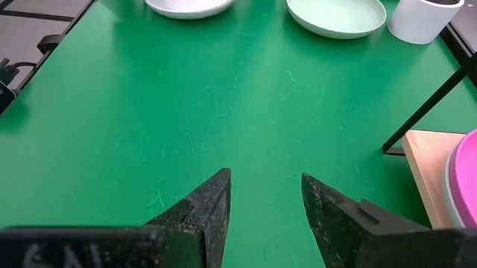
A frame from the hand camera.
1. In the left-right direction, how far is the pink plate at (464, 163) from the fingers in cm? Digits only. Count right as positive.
20.1
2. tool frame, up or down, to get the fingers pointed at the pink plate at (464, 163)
down
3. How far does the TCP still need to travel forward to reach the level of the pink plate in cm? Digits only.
10.5
